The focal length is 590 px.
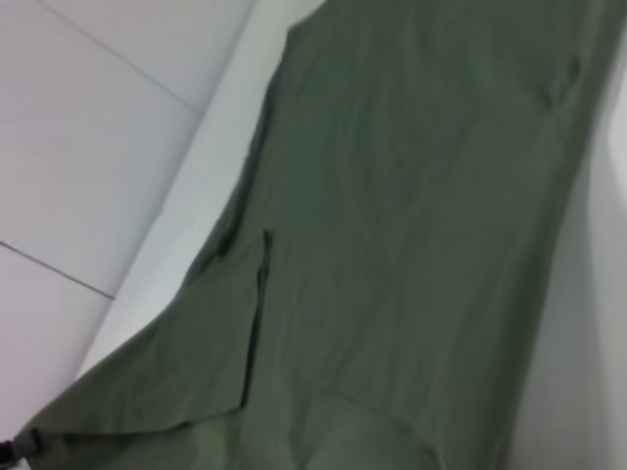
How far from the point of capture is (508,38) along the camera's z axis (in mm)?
407

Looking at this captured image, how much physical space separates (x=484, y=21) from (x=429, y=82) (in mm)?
58

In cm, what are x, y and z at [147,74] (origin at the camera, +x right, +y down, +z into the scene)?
(-31.1, -29.6, 108.6)

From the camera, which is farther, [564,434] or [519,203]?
[519,203]

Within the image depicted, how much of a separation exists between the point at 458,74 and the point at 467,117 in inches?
2.08

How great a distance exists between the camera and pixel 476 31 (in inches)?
17.57

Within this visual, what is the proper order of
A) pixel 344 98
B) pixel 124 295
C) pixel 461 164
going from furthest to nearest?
pixel 124 295 > pixel 344 98 > pixel 461 164

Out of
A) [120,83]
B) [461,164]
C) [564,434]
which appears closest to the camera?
[564,434]

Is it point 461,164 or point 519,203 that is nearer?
point 519,203

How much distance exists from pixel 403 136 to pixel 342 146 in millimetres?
91

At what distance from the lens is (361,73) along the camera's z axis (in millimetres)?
586

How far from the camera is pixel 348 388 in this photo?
0.364 metres

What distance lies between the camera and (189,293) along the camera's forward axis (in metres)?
0.635

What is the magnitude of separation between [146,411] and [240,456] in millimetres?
180

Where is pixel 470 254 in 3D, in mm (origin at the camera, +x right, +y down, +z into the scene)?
(86, 9, 337)

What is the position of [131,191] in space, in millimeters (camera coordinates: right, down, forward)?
(-321, -79, 1025)

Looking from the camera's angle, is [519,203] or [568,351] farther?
[519,203]

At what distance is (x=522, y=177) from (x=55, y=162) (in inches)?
32.41

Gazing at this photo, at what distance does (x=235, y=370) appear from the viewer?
1.597 feet

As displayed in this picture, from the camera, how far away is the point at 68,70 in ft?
3.258

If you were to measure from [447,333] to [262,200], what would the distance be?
34.2 cm

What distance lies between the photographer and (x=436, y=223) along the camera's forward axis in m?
0.372

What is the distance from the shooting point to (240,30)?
1.230 m
